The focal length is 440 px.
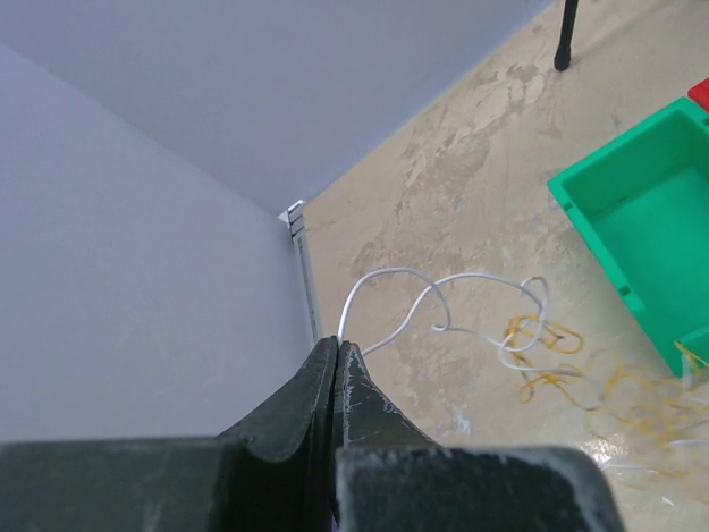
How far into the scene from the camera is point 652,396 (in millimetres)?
342

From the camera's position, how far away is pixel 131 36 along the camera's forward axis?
568mm

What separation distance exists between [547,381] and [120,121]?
64.7cm

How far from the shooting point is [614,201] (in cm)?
41.0

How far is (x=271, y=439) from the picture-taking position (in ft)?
0.226

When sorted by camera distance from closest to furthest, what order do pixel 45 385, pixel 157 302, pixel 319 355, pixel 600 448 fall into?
pixel 319 355 → pixel 600 448 → pixel 45 385 → pixel 157 302

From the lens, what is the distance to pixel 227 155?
2.359ft

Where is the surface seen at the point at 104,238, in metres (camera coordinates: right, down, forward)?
(-0.286, -0.031, 0.509)

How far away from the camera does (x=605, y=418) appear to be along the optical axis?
0.357 meters

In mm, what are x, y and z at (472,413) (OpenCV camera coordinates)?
(117, 146, 432)

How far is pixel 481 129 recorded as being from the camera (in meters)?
0.573

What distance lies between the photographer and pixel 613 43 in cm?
49.3

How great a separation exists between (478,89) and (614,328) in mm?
379

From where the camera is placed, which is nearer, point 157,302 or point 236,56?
point 157,302

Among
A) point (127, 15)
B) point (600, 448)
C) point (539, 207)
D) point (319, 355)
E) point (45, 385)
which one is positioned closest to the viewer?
point (319, 355)

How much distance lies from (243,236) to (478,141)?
38.9cm

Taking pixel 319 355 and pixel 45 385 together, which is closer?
pixel 319 355

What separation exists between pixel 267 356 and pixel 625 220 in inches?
17.93

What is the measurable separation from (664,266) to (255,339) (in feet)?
1.565

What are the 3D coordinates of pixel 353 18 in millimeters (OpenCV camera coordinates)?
(-2, -332, 594)

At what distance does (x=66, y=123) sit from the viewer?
0.561 meters

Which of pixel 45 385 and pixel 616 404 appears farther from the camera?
pixel 45 385

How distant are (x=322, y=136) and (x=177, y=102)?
0.220 m
